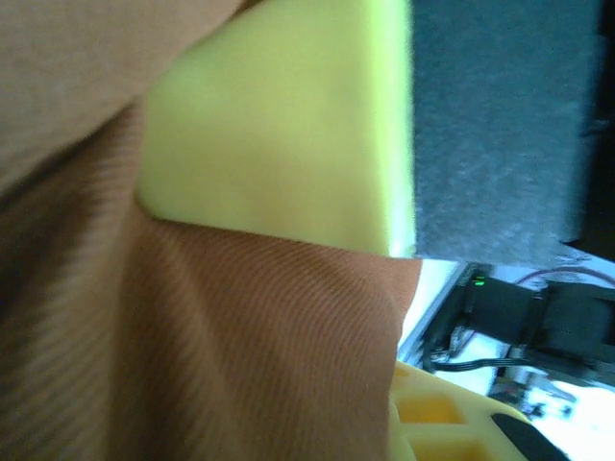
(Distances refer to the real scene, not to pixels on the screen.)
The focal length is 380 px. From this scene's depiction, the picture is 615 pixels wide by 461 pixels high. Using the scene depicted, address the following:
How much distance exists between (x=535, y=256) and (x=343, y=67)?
0.042 metres

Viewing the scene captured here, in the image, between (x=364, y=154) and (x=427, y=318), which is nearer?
(x=364, y=154)

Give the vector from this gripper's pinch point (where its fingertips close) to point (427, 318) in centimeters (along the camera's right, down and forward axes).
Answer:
(11.4, 4.3, 25.0)

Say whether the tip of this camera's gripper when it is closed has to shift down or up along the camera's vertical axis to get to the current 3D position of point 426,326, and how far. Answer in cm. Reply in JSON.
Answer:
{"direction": "down", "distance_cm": 5.1}

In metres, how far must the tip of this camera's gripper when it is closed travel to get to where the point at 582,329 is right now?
0.339

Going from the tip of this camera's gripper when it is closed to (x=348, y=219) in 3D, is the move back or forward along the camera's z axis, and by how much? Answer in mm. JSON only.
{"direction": "back", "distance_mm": 35}

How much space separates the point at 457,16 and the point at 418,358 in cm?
35.6

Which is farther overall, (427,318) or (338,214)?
(427,318)

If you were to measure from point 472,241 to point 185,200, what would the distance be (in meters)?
0.049

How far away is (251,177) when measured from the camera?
2.40 inches

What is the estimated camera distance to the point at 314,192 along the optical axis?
5.8 centimetres

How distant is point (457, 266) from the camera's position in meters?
0.376

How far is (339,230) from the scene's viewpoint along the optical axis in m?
0.060

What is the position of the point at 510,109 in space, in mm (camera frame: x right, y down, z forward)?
(30, -18, 54)

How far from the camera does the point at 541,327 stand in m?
0.344

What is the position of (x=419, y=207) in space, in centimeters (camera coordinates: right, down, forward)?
(1.8, -0.4, 5.7)

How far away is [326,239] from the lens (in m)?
0.062

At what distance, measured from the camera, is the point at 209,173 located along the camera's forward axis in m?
0.063

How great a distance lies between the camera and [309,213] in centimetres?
6.1

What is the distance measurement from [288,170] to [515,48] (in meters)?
0.036

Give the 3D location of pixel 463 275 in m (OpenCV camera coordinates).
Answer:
(0.170, 0.043, 0.394)

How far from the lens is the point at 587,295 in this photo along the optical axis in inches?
13.26

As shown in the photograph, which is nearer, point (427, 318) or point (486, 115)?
point (486, 115)

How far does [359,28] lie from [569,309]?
15.17 inches

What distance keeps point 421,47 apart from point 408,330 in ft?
0.968
